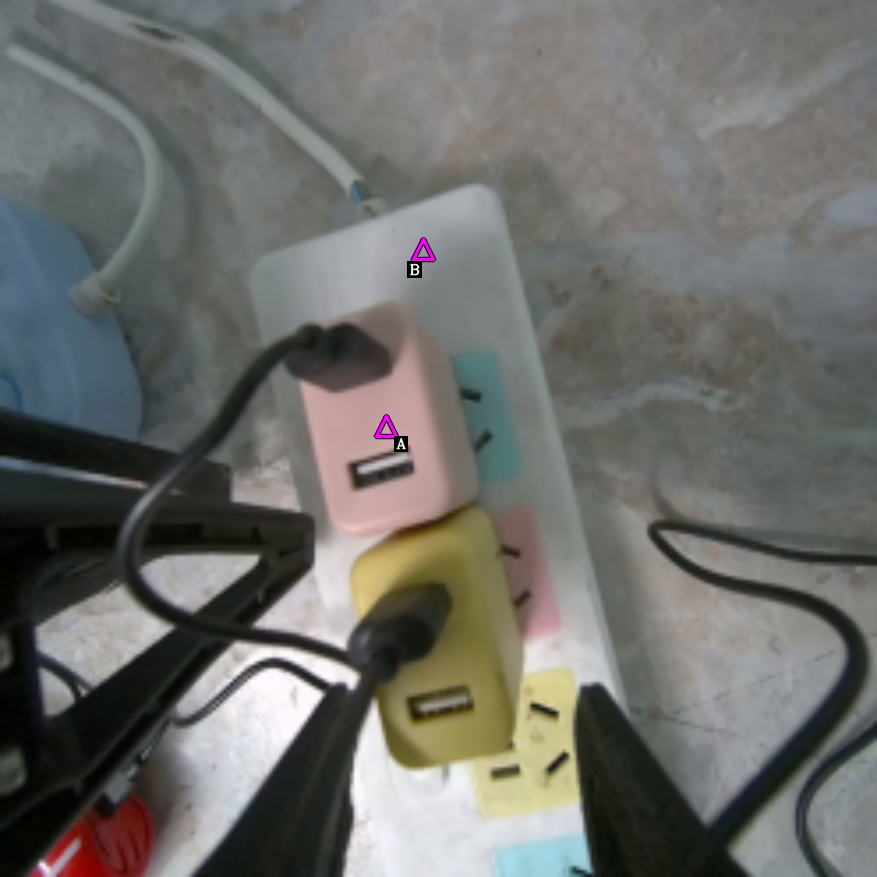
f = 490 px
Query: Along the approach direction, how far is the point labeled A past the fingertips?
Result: 0.021 m
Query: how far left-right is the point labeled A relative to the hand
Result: Left by 0.013 m
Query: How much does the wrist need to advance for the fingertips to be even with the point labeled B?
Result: 0.086 m
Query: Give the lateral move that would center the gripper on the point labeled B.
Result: Left by 0.009 m
